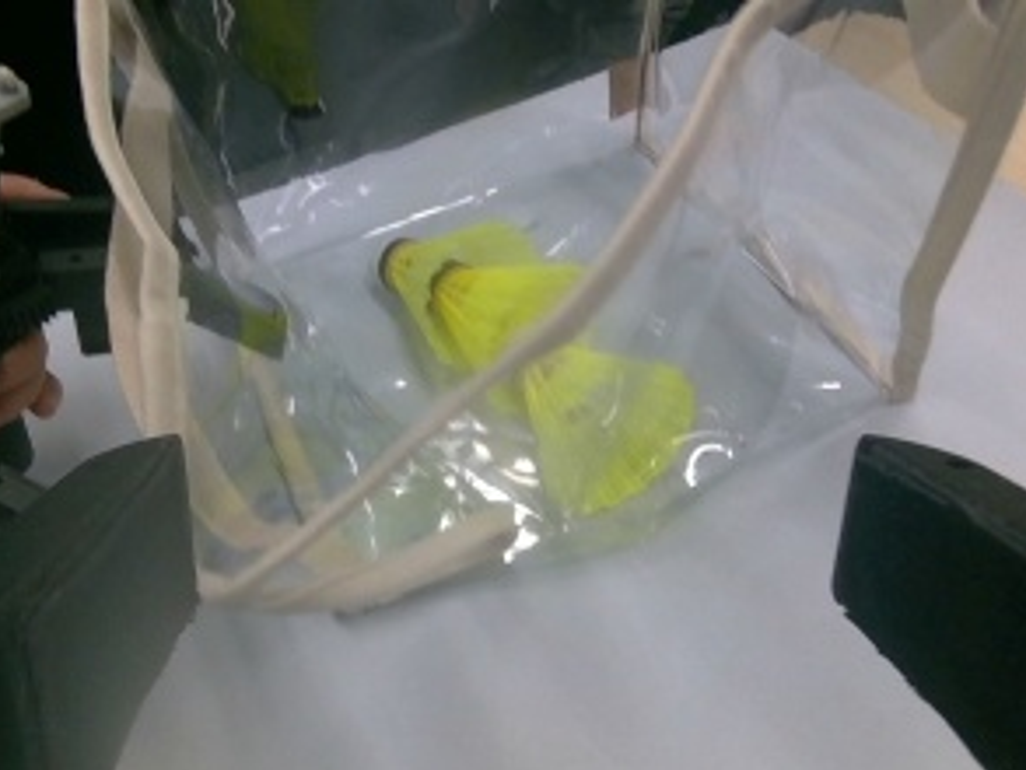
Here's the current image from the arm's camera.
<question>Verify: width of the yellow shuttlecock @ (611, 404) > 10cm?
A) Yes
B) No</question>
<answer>B</answer>
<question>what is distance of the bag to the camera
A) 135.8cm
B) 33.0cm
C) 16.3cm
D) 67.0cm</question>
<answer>B</answer>
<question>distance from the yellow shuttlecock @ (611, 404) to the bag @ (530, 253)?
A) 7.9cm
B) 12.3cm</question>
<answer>A</answer>
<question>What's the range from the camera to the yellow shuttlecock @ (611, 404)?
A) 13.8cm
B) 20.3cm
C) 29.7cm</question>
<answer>C</answer>
